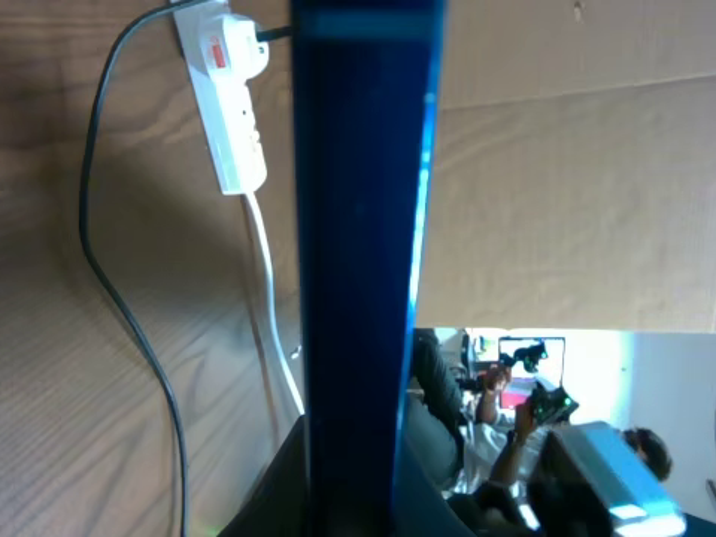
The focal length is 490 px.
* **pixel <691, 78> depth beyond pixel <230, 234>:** 19.9 centimeters
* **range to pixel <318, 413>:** 6.1 centimeters
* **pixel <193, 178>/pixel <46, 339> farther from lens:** pixel <193, 178>
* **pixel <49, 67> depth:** 28.6 centimeters
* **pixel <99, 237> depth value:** 32.0 centimeters
